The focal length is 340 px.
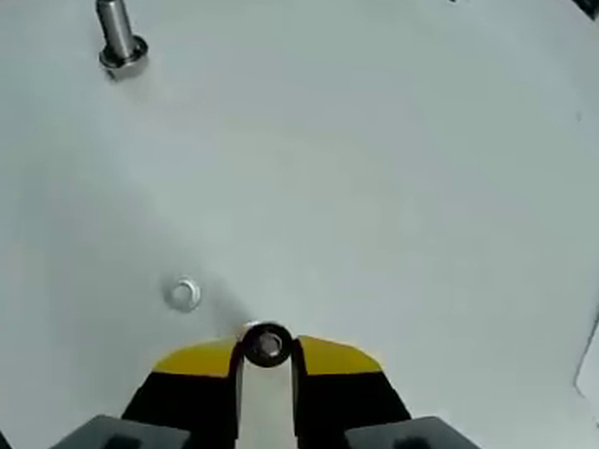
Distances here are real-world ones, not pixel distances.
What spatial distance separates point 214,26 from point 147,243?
18.5 cm

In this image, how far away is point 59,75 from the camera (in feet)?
0.66

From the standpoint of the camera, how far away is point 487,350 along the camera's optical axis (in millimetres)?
200

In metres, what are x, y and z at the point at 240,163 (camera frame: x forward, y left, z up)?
(0.207, 0.036, 0.037)

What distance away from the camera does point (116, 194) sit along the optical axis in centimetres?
18.5

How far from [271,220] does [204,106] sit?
0.09 m

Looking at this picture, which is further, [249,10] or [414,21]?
[414,21]

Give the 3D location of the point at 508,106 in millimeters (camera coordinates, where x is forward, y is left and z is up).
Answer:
(281, -211, 108)

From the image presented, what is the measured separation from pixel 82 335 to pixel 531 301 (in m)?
0.30

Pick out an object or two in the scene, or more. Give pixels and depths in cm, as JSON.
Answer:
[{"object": "round white table", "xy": [393, 78], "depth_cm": 25.6}, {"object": "threaded stud", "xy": [116, 31], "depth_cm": 17.5}]

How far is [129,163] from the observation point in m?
0.19

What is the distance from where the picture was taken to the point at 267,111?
0.731 ft

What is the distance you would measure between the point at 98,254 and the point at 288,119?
0.490 feet

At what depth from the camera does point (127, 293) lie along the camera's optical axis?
17.0cm

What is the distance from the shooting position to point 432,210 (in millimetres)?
223

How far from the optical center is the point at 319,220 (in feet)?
0.67

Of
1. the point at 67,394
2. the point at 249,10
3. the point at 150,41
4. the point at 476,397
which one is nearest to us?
the point at 67,394

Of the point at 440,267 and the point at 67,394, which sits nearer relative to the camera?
the point at 67,394
